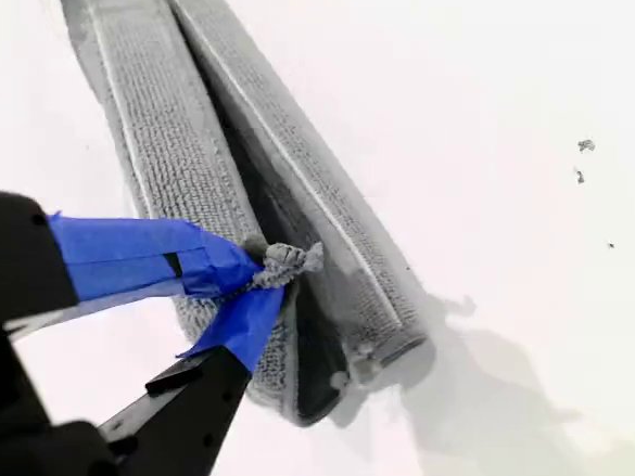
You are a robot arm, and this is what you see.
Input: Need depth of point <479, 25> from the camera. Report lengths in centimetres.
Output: 15 centimetres
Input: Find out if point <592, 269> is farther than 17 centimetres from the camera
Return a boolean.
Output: false
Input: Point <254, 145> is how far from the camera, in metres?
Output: 0.19 metres
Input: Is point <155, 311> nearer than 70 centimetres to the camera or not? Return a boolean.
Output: true
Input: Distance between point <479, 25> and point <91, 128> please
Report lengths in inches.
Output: 12 inches
